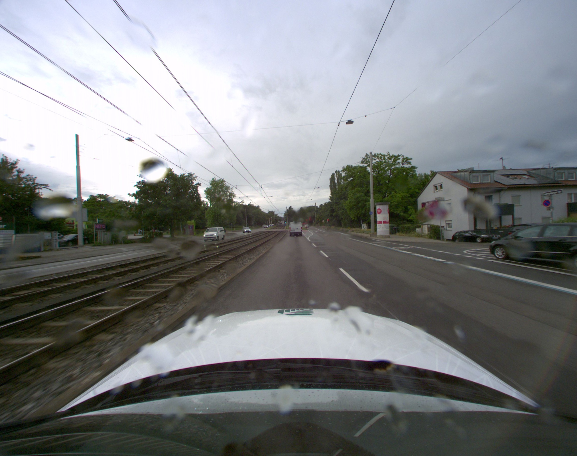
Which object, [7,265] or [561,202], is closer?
[7,265]

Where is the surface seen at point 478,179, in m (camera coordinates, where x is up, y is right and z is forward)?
(5.81, 23.11, 26.81)

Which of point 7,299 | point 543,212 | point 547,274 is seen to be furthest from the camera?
point 543,212

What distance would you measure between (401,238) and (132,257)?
24.4m

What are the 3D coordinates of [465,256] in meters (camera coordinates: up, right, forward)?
(-1.44, 8.38, 10.46)

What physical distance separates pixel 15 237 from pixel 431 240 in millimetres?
36796

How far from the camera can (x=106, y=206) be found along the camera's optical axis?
236 ft

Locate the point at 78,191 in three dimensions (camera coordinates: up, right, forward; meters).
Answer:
(4.33, -26.52, 26.69)

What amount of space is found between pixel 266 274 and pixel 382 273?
391 centimetres

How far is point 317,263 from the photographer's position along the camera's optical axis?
9.53m

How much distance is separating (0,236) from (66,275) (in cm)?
1800

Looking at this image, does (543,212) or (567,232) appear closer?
(567,232)

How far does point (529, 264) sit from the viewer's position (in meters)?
8.40

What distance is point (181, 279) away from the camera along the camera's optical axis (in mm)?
7640

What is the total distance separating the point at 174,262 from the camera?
37.2ft

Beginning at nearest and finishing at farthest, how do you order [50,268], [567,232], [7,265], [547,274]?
1. [547,274]
2. [567,232]
3. [50,268]
4. [7,265]

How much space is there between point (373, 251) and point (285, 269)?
24.9 feet

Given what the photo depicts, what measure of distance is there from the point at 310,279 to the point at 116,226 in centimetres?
3775

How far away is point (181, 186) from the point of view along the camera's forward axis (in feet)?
112

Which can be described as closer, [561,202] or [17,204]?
[561,202]

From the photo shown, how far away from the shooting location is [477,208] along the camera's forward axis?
25273 mm

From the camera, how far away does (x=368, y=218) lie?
1678 inches

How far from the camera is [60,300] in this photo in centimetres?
530
